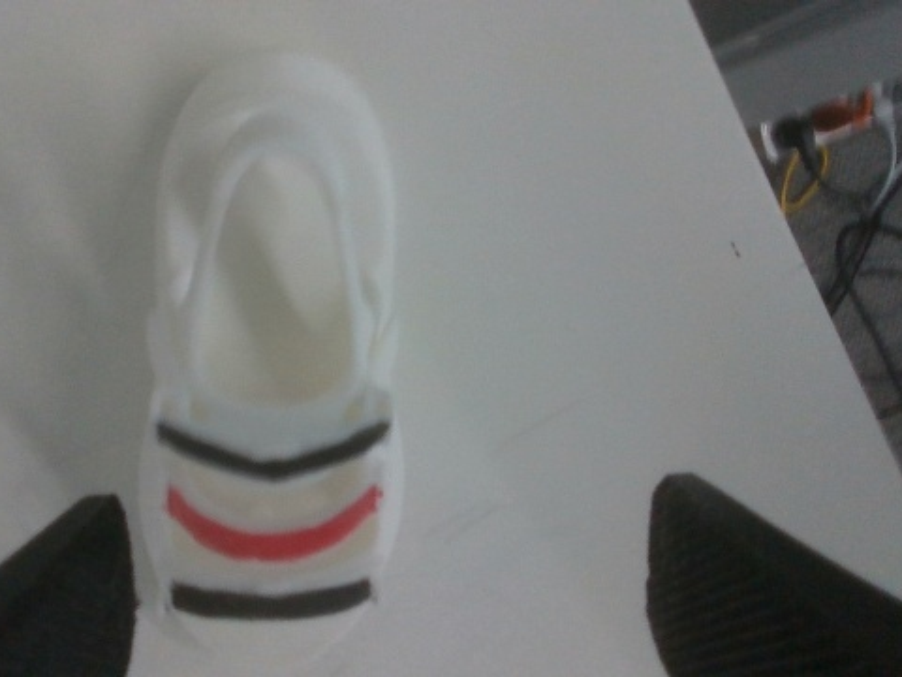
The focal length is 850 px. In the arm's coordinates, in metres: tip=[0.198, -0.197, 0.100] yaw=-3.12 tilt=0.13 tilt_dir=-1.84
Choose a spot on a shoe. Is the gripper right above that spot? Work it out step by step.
Shoe: at (271, 358)
Spot straight below the gripper: (378, 433)
Error right in the image ≈ -0.022 m
Error up in the image ≈ 0.012 m
Image right, in the arm's axes = (cos(yaw), sin(yaw)) = (cos(-3.12), sin(-3.12)) = (-1.000, -0.022)
Image up, in the arm's axes = (-sin(yaw), cos(yaw)) = (0.022, -1.000)
Move = error right × image right + error up × image up = -0.022 × (-1.000, -0.022) + 0.012 × (0.022, -1.000) = (0.022, -0.012) m
Goal = tip + move = (0.198, -0.197) + (0.022, -0.012) = (0.220, -0.209) m
Length of the move = √(0.022² + (-0.012)²) = 0.025 m
Lined up (within 0.02 m)? 0.025 ≥ 0.02, so no
